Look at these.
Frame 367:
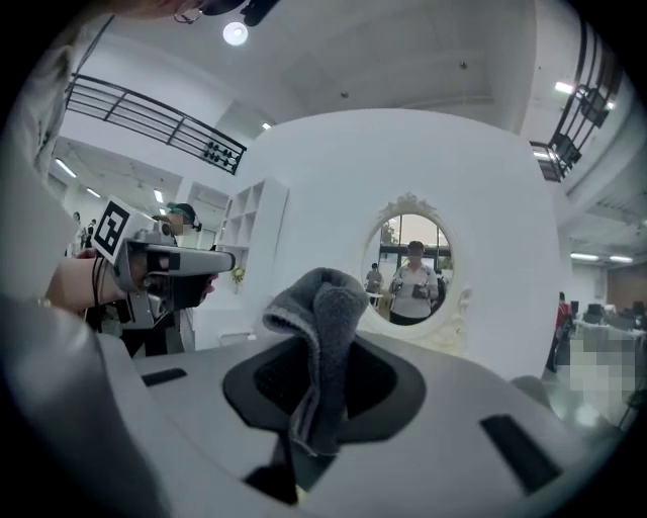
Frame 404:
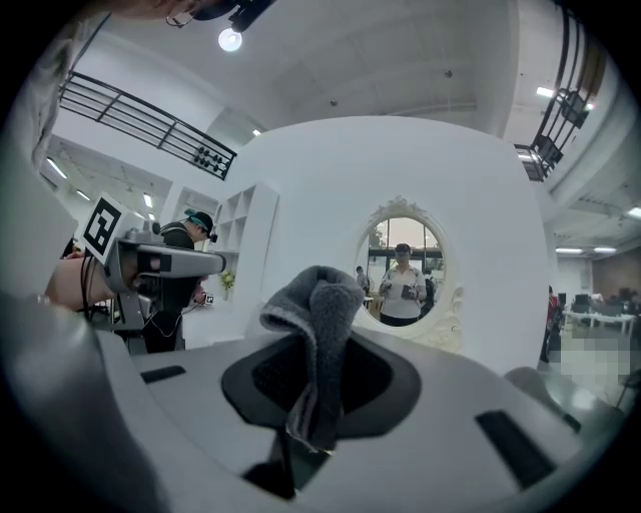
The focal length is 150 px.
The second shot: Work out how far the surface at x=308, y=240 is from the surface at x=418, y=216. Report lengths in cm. 70.6 centimetres
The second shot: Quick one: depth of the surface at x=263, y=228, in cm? 134.6 centimetres
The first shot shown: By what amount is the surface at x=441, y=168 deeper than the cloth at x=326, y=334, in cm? 55.7 centimetres
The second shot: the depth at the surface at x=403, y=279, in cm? 70.1 centimetres
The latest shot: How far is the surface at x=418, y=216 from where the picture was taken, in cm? 67.1 centimetres
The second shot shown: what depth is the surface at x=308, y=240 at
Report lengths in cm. 107.2 centimetres
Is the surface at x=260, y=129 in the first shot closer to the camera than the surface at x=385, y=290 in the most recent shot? no
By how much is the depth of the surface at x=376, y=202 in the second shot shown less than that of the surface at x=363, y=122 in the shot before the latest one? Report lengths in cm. 23.8 centimetres
